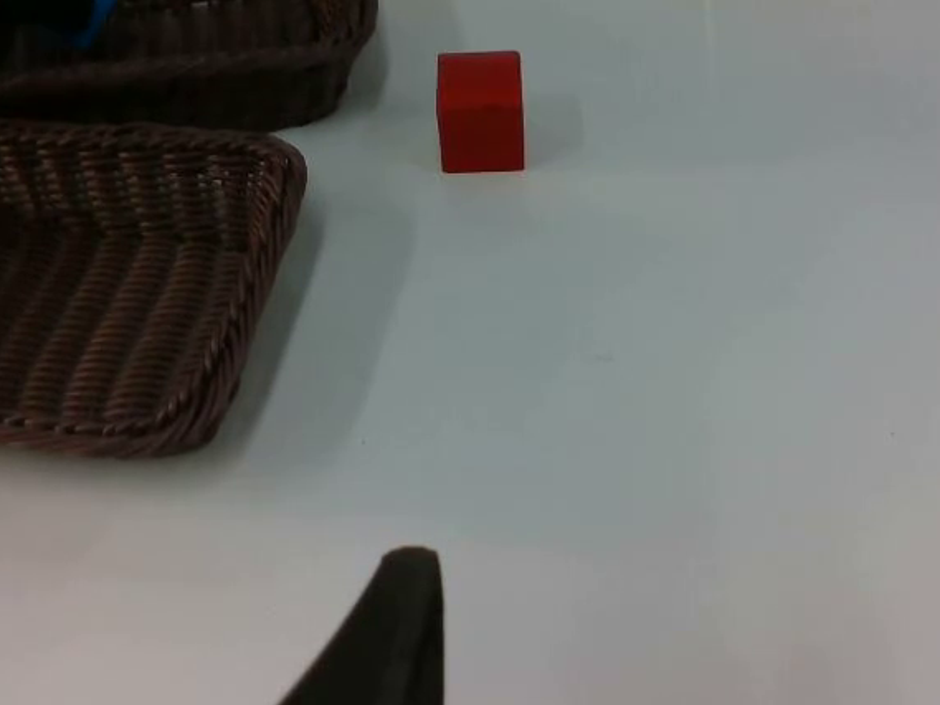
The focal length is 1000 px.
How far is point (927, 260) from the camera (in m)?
0.53
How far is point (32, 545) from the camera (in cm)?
44.8
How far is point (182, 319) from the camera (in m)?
0.51
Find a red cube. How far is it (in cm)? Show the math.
Pixel: (481, 91)
Endpoints: (478, 52), (483, 170)
Apparent size = √((483 - 478)² + (170 - 52)²) = 118 px
Physical size ≈ 6.6 cm
Depth = focal length × physical size / apparent size = 1000 × 6.6 / 118 = 55.9 cm
